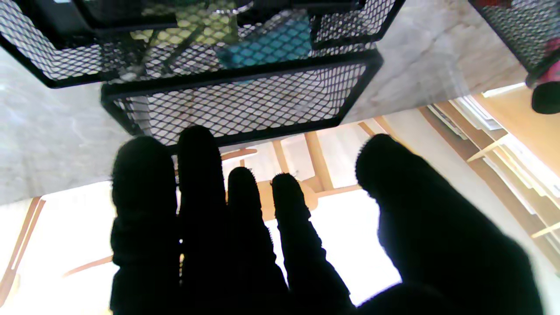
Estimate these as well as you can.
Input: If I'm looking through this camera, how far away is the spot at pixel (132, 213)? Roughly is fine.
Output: 6cm from the camera.
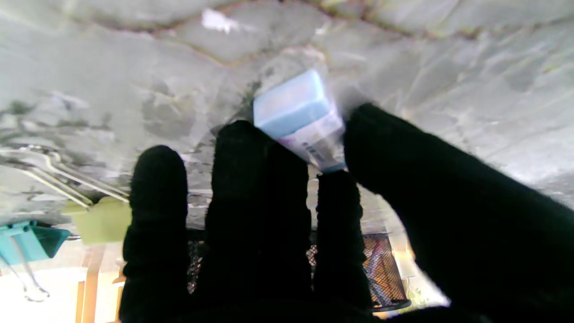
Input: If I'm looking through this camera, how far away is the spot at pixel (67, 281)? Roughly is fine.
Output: 40cm from the camera.
